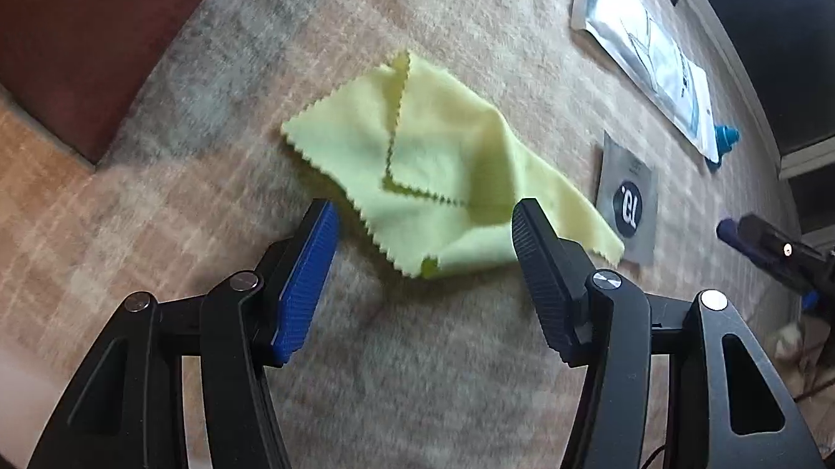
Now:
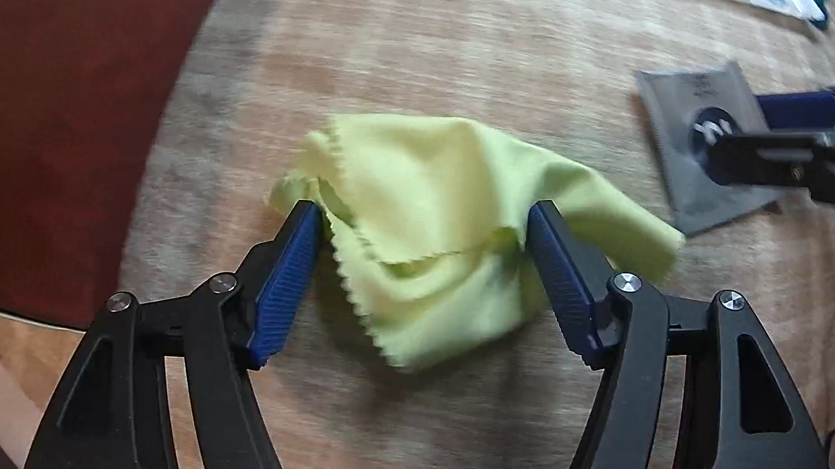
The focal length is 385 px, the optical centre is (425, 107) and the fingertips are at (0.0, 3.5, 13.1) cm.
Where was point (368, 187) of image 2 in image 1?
[415, 122]
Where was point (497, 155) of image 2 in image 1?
[512, 146]
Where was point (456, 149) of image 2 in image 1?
[485, 127]
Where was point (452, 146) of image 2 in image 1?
[483, 123]
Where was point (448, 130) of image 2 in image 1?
[483, 110]
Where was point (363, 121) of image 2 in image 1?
[435, 68]
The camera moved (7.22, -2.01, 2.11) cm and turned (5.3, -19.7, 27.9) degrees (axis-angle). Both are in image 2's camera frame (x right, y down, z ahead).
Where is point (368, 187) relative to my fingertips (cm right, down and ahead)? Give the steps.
In image 1: (415, 122)
Lens distortion: small
Corrected for the turn = (415, 122) rotated by (-5.3, 19.7, -27.9) degrees = (565, 128)
Parallax in x = 565 − 368 = 197 px
Pixels from centre = 565 − 425 = 140 px
Depth = (focal length × move right − pixels from centre × move ahead) / parallax = (385 × 7.22 − 140 × 2.11) / 197 = (2779.7 − 295.4) / 197 = 2484.3 / 197 = 12.6 cm
Right of the camera = (x − centre x) × depth / focal length = (368 − 425) × 12.6 / 385 = -1.9 cm
Down from the camera = (y − centre y) × depth / focal length = (187 − 107) × 12.6 / 385 = 2.6 cm
Offset = (right, down, depth) − fingertips = (-1.9, 2.6, 12.6) − (0.0, 3.5, 13.1) = (-1.9, -0.9, -0.5) cm
Between the fingers? yes
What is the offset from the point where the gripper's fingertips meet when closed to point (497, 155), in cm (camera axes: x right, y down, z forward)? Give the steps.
In image 1: (512, 146)
Lens distortion: small
Corrected for the turn = (512, 146) rotated by (-5.3, 19.7, -27.9) degrees = (685, 102)
Parallax in x = 685 − 497 = 188 px
Pixels from centre = 685 − 425 = 260 px
Depth = (focal length × move right − pixels from centre × move ahead) / parallax = (385 × 7.22 − 260 × 2.11) / 188 = (2779.7 − 548.6) / 188 = 2231.1 / 188 = 11.9 cm
Right of the camera = (x − centre x) × depth / focal length = (497 − 425) × 11.9 / 385 = 2.2 cm
Down from the camera = (y − centre y) × depth / focal length = (155 − 107) × 11.9 / 385 = 1.5 cm
Offset = (right, down, depth) − fingertips = (2.2, 1.5, 11.9) − (0.0, 3.5, 13.1) = (2.2, -2.0, -1.2) cm
Between the fingers? no
